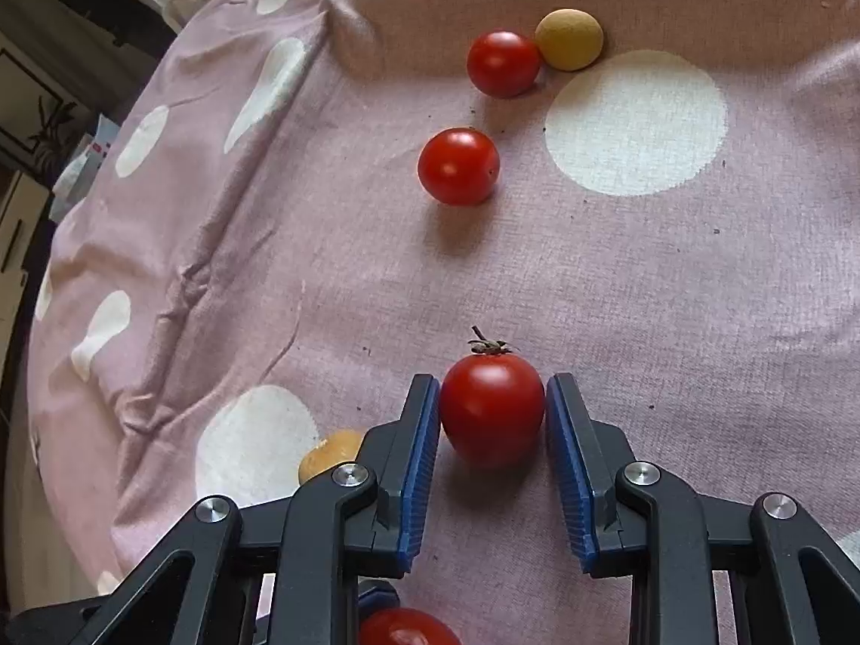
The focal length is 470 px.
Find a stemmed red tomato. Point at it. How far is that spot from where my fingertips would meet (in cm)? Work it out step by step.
Where the fingertips would meet: pixel (496, 396), depth ≈ 12.9 cm
Stemmed red tomato: pixel (492, 418), depth ≈ 10.8 cm
Ahead = object depth − fingertip depth = 10.8 − 12.9 = -2.1 cm
Right of the fingertips ≈ -0.1 cm
Down from the fingertips ≈ 0.0 cm
Total distance = √(ahead² + right² + down²) = √((-2.1)² + (-0.1)² + 0.0²) = 2.1 cm
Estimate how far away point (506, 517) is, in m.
0.11
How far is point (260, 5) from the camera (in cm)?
31.5
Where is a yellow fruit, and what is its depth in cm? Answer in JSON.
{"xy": [570, 41], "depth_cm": 16.1}
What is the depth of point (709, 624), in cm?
4.3
